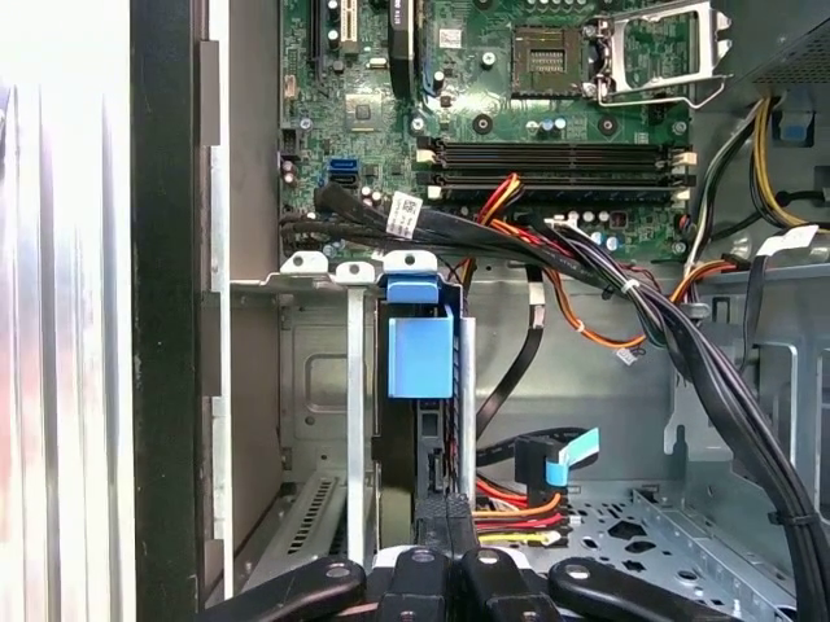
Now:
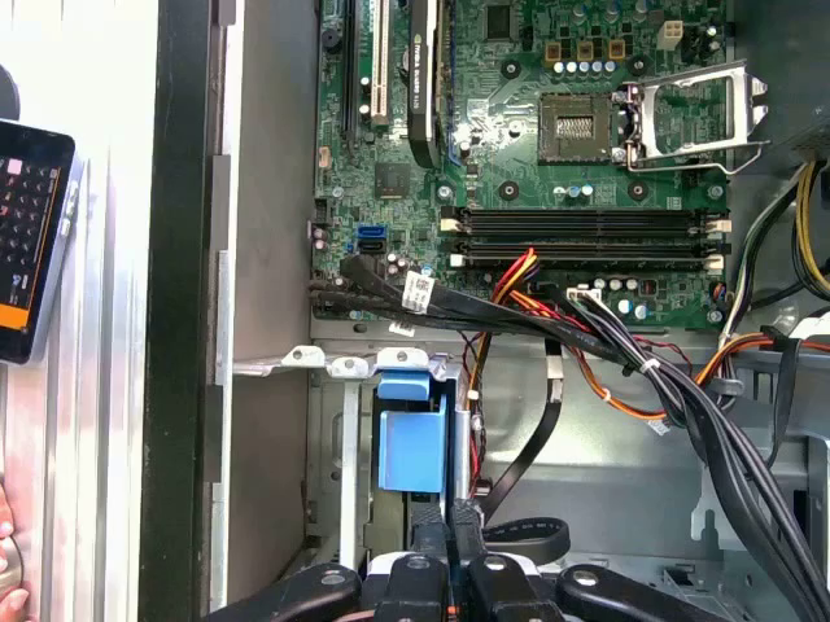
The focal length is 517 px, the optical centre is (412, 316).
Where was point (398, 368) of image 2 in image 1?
[407, 272]
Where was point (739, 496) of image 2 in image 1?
[723, 400]
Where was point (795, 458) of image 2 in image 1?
[750, 379]
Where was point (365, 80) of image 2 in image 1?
[333, 4]
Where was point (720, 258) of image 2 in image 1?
[686, 189]
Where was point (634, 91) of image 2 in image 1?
[604, 25]
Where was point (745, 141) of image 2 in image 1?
[710, 75]
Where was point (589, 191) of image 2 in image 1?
[562, 124]
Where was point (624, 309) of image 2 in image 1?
[597, 240]
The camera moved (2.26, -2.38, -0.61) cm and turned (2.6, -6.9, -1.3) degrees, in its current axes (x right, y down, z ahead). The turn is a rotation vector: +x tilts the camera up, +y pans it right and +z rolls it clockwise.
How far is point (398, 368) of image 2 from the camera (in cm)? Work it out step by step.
In image 1: (407, 272)
Lens distortion: small
Without the rotation = (407, 272) rotated by (-2.6, 6.9, 1.3) degrees = (470, 296)
Shift in x = 470 - 398 = 72 px
Pixels from centre = 470 - 412 = 58 px
Depth = (focal length × move right - pixels from centre × move ahead) / shift = (517 × 2.26 - 58 × (-0.61)) / 72 = (1168.42 - (-35.38)) / 72 = 1203.8 / 72 = 16.7 cm
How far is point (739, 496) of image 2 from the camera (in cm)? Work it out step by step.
In image 1: (723, 400)
Lens distortion: small
Without the rotation = (723, 400) rotated by (-2.6, 6.9, 1.3) degrees = (816, 441)
Shift in x = 816 - 739 = 77 px
Pixels from centre = 816 - 412 = 404 px
Depth = (focal length × move right - pixels from centre × move ahead) / shift = (517 × 2.26 - 404 × (-0.61)) / 77 = (1168.42 - (-246.44)) / 77 = 1414.86 / 77 = 18.4 cm
